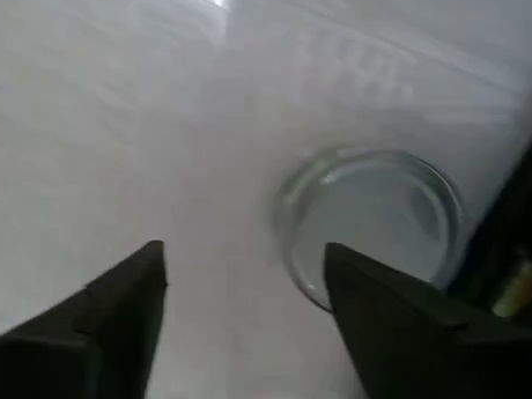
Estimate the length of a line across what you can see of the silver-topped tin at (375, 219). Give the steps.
Actual size: about 10.2 cm
Opposite edges: (280, 242), (459, 200)
Apparent size = sqrt((459 - 280)^2 + (242 - 200)^2) = 184 px
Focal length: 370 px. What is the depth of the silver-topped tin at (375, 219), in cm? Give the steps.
Depth = focal length * actual size / apparent size = 370 * 10.2 / 184 = 20.5 cm
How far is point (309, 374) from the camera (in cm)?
23.5
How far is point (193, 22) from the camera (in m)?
0.19
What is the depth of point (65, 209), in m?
0.21
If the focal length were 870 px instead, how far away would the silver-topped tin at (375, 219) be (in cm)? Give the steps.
Depth = focal length * actual size / apparent size = 870 * 10.2 / 184 = 48.2 cm
